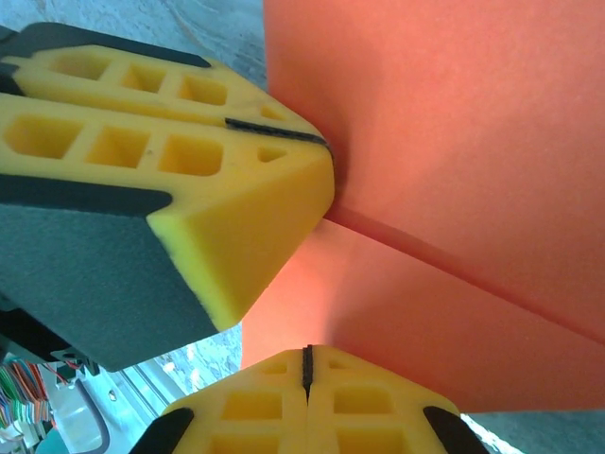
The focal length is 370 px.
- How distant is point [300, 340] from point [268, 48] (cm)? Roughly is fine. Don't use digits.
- nine centimetres
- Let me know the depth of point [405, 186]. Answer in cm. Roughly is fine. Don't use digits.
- eight centimetres
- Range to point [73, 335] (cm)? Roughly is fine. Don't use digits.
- seven centimetres
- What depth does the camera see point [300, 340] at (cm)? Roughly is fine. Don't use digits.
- twelve centimetres
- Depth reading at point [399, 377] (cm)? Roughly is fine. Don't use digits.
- seven centimetres
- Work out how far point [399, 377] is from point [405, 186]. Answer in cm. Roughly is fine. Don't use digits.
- four centimetres
